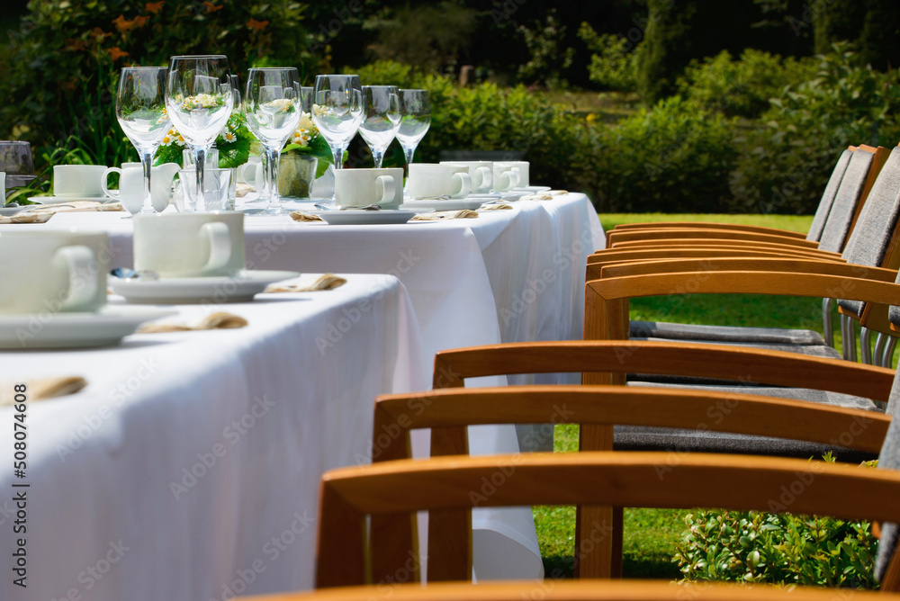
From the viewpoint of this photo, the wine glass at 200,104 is 201 centimeters away.
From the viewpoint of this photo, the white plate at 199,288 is 135 centimeters away.
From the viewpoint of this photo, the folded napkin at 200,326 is 123 centimeters away.
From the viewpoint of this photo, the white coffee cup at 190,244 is 137 centimeters away.
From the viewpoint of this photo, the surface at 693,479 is 105 centimeters away.
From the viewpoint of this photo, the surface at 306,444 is 130 centimeters away.
